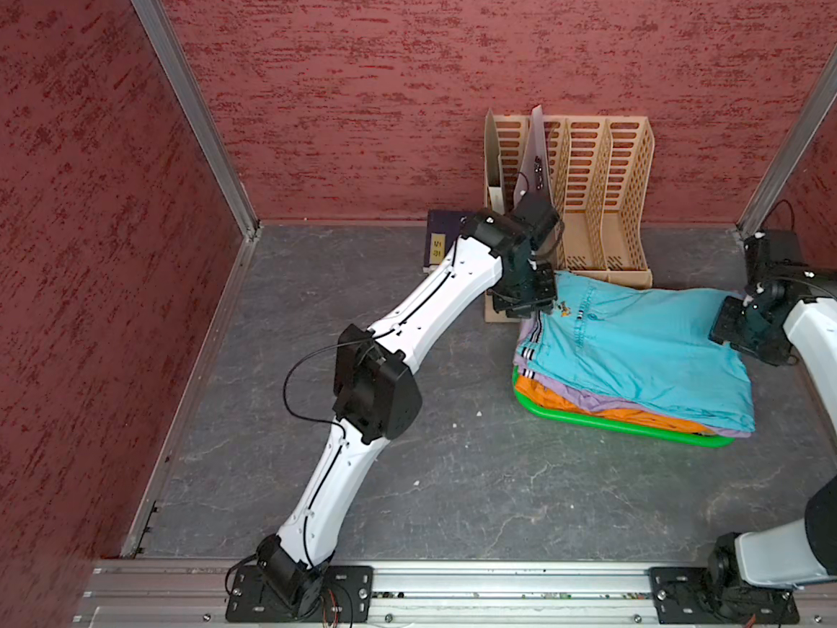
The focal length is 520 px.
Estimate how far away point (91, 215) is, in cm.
76.1
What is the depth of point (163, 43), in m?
0.90
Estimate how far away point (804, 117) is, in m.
1.02
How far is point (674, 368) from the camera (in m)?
0.84
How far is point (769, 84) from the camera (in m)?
0.99
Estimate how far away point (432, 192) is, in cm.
120.3
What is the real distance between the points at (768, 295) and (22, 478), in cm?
93.0
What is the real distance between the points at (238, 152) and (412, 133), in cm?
37.5
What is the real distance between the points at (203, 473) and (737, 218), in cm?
124.4
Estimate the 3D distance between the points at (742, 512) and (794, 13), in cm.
83.6
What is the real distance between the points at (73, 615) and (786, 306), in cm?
103.1
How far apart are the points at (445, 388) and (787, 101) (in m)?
0.87
